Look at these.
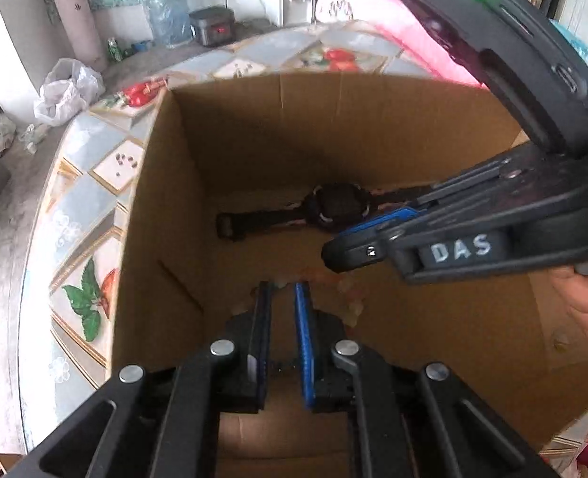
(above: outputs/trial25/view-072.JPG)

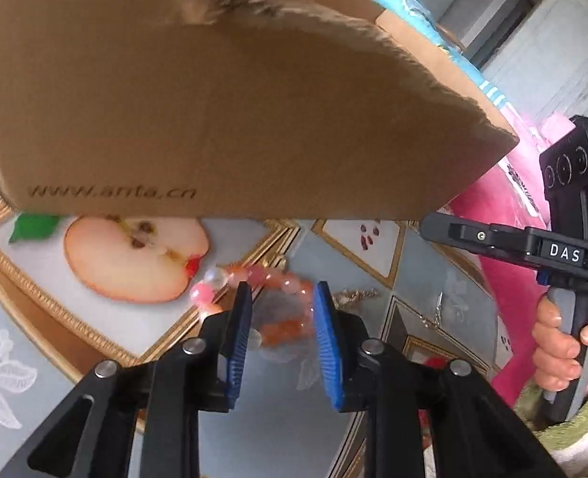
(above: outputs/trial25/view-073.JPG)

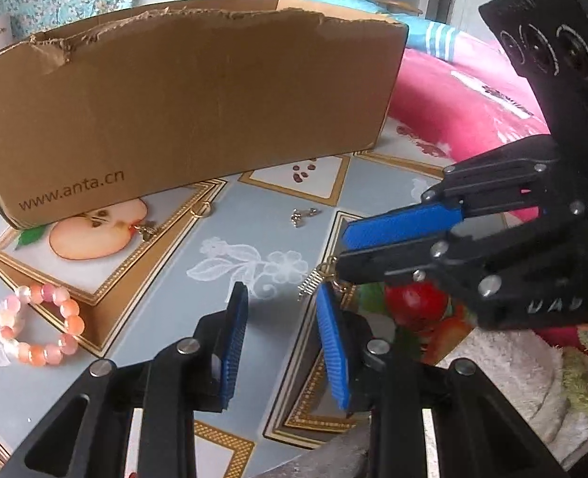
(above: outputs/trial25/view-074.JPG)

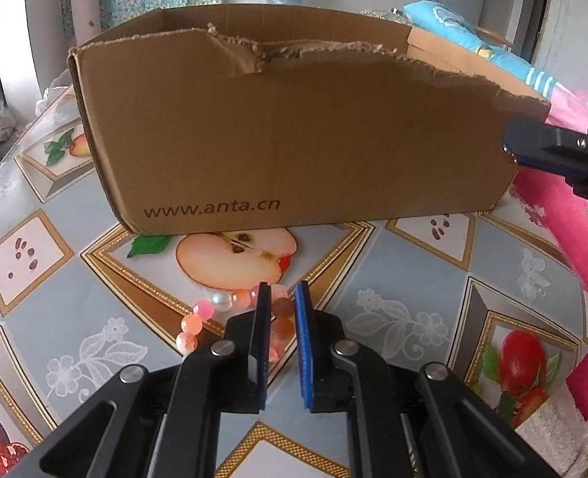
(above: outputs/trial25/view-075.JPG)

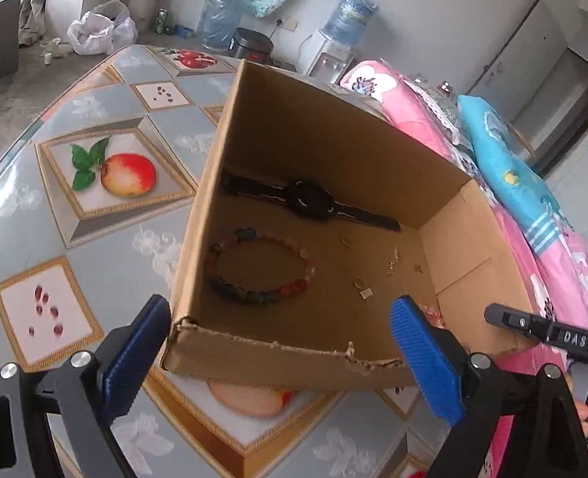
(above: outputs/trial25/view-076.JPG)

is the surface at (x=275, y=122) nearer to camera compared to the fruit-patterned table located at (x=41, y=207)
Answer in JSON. {"answer": false}
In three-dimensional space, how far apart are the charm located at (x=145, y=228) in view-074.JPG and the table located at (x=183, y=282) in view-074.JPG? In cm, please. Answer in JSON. {"answer_cm": 4.6}
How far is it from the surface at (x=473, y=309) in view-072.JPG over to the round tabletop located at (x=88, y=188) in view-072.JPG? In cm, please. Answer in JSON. {"answer_cm": 38.1}
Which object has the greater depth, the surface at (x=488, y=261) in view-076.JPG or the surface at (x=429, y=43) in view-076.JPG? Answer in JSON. {"answer": "surface at (x=429, y=43) in view-076.JPG"}
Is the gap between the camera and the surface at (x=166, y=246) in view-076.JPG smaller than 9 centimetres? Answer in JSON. {"answer": false}
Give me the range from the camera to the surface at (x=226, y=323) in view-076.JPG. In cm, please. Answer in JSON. {"answer_cm": 20.0}
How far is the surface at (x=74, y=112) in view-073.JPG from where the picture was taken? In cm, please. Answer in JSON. {"answer_cm": 7.0}
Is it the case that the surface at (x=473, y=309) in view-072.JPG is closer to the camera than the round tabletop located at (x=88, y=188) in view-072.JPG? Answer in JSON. {"answer": true}
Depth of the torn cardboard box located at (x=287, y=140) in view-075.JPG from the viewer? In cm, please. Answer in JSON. {"answer_cm": 13.5}
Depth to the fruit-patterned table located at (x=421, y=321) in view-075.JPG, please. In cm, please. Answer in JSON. {"answer_cm": 15.2}
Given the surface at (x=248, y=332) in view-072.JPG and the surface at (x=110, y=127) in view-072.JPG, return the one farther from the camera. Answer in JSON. {"answer": "surface at (x=110, y=127) in view-072.JPG"}
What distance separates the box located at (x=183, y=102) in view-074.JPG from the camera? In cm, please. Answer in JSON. {"answer_cm": 14.2}
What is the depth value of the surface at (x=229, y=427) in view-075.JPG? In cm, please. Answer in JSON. {"answer_cm": 10.6}
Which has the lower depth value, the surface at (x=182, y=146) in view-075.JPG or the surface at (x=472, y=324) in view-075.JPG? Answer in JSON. {"answer": "surface at (x=182, y=146) in view-075.JPG"}
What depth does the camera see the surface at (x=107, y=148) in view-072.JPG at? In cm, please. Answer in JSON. {"answer_cm": 28.0}
